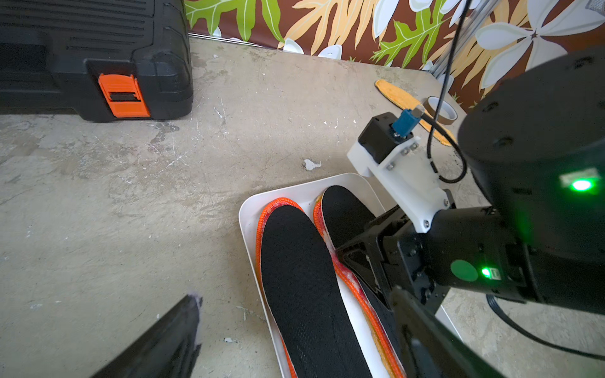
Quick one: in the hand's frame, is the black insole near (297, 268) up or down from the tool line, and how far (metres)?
0.09 down
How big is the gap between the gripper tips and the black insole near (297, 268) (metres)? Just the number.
0.13
